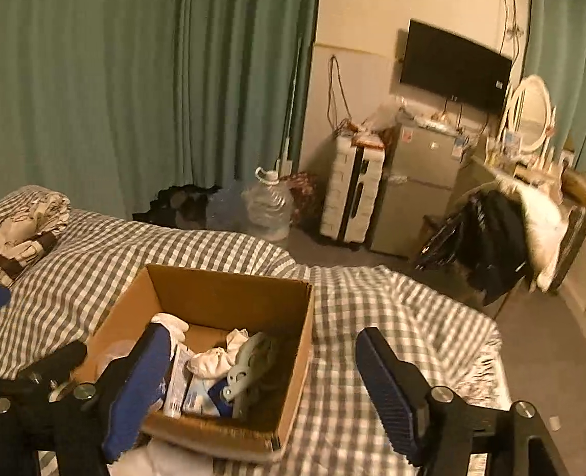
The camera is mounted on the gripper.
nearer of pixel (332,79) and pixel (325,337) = Pixel (325,337).
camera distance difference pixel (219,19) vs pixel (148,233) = 113 cm.
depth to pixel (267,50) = 182 cm.
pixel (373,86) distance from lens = 178 cm.
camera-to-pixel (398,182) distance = 168 cm.
